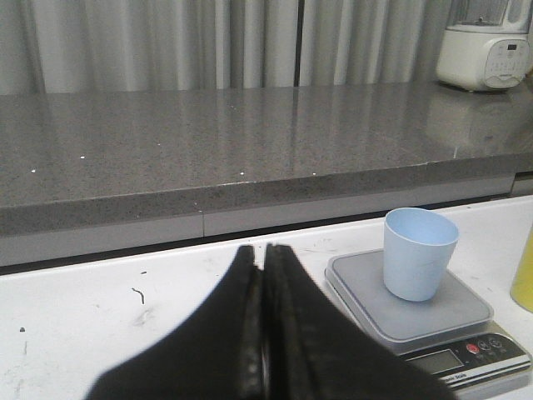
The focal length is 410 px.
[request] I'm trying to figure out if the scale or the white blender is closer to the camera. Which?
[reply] The scale.
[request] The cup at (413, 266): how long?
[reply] 10 centimeters.
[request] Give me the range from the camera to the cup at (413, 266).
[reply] 43 centimeters.
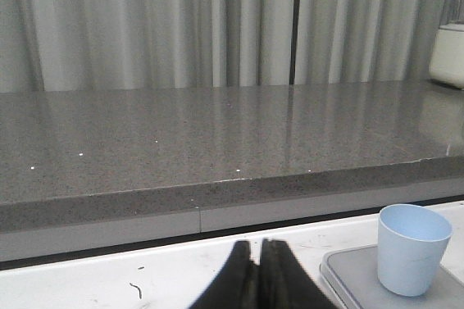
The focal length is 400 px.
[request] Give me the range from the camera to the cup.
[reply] 42 centimeters.
